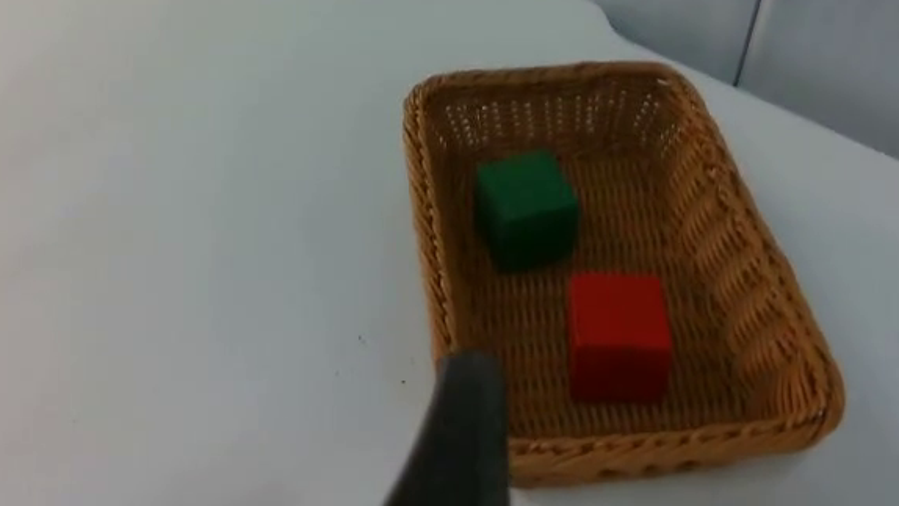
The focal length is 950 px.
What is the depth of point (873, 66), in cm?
67.7
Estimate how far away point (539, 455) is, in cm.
43.9
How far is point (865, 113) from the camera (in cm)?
70.0
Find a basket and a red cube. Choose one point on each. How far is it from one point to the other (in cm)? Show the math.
Basket: at (633, 137), depth ~ 65.9 cm
Red cube: at (619, 326), depth ~ 49.2 cm
Gap across the image ~ 11.2 cm
Depth gap = 65.9 - 49.2 = 16.7 cm
Total distance = sqrt(gap across the image**2 + depth gap**2) = sqrt(11.2**2 + 16.7**2) = 20.1 cm
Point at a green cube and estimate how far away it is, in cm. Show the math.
Pixel: (525, 199)
Edge pixels: (511, 156), (541, 265)
Span in the image = sqrt((541 - 511)**2 + (265 - 156)**2) = 113 px
Actual span ~ 6.9 cm
Distance from the camera = focal length * actual span / span in the image = 950 * 6.9 / 113 = 58.0 cm
